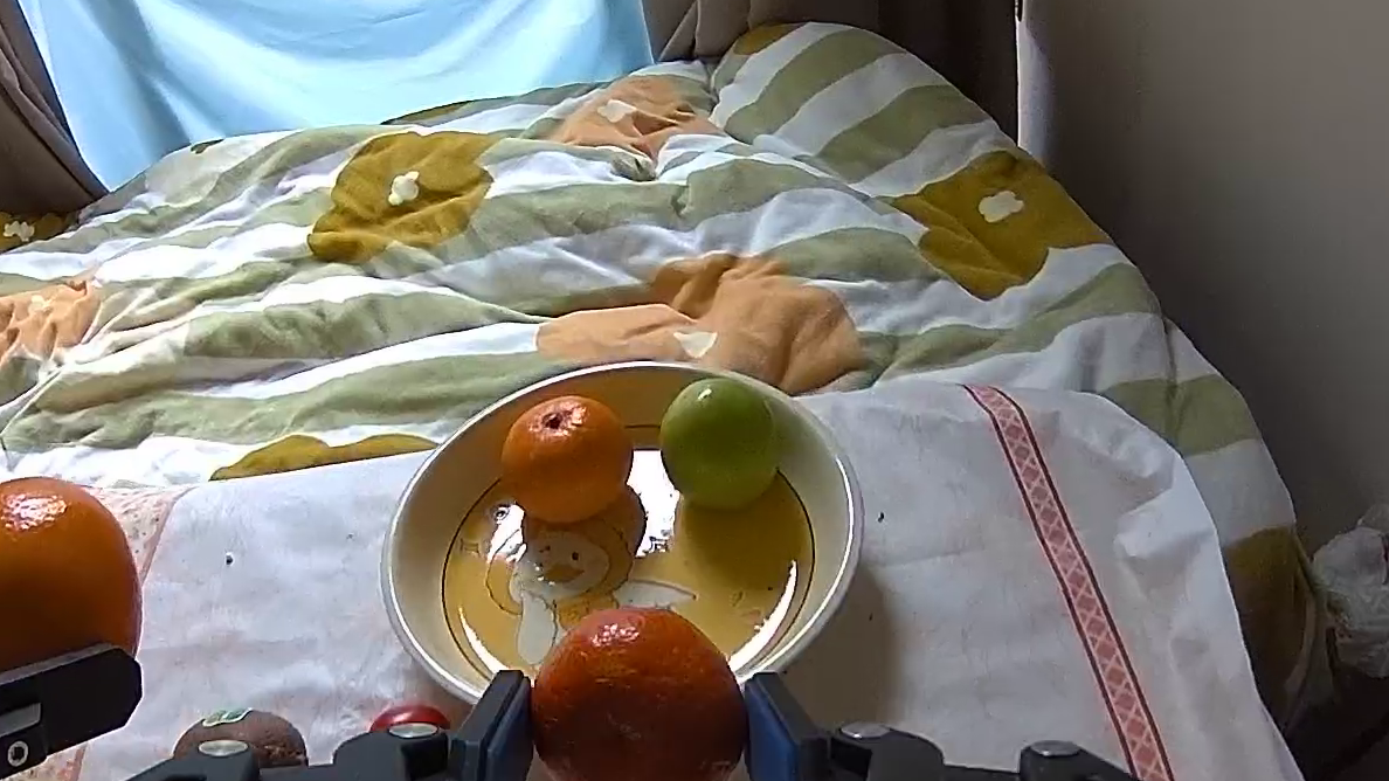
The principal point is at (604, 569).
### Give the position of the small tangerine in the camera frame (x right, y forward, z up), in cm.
(0.1, 12.9, -3.4)

